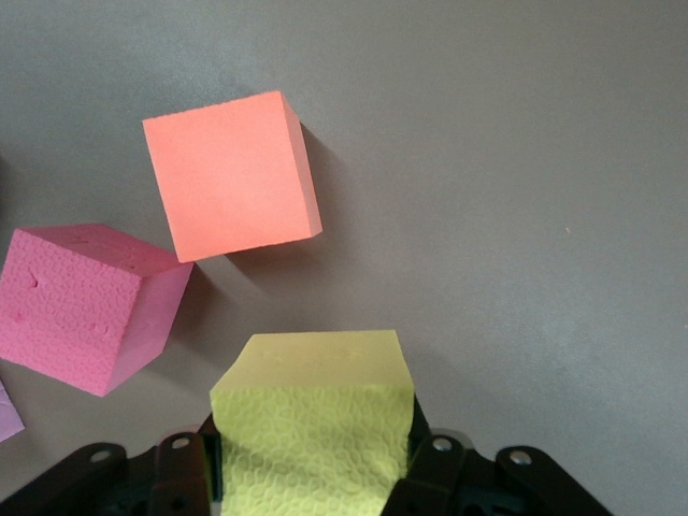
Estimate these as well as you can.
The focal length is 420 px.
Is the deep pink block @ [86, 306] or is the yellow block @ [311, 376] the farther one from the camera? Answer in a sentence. For the deep pink block @ [86, 306] versus the yellow block @ [311, 376], the deeper object is the deep pink block.
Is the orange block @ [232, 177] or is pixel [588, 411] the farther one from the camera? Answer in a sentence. For the orange block @ [232, 177] versus pixel [588, 411], the deeper object is pixel [588, 411].
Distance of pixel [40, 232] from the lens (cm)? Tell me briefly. Looking through the camera, pixel [40, 232] is about 18.7cm away.
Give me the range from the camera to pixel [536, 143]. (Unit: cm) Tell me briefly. From the viewpoint of this photo, pixel [536, 143] is 22.7cm away.
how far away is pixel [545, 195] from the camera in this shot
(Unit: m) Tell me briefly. The camera is separated from pixel [545, 195] by 0.230m.
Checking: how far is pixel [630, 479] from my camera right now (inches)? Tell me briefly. Pixel [630, 479] sits 9.7in from the camera.
